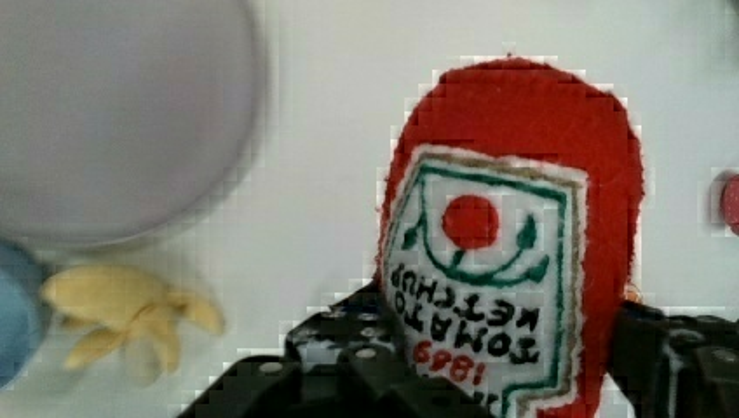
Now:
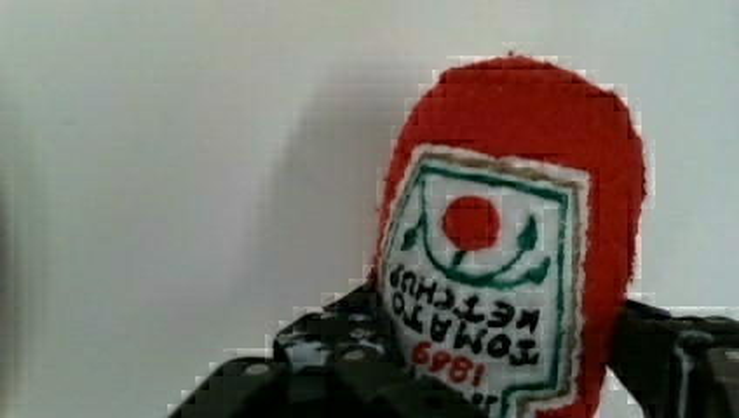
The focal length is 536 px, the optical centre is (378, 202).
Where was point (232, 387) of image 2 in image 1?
on the gripper
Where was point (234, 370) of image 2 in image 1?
on the gripper
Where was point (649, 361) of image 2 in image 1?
on the gripper
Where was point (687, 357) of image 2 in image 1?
on the gripper
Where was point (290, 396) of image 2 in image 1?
on the gripper
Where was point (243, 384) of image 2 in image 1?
on the gripper
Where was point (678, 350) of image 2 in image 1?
on the gripper
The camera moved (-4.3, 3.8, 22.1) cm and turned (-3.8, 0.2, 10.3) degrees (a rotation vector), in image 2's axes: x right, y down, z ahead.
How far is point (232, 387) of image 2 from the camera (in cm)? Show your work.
Same point in image 1: it moves with the camera, so can't triangulate
Estimated depth ≈ 9.6 cm
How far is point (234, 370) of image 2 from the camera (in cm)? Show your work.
Same point in image 1: it moves with the camera, so can't triangulate
Estimated depth ≈ 10.2 cm
